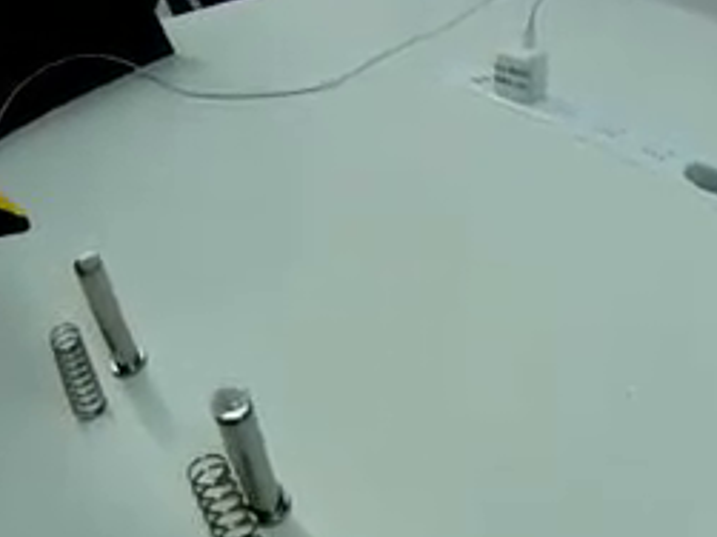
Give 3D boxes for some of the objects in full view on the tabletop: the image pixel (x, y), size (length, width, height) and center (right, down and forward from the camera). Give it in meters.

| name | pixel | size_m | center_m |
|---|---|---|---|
| silver metal pin | [235, 412] | [0.012, 0.010, 0.057] | [-0.033, 0.061, 0.176] |

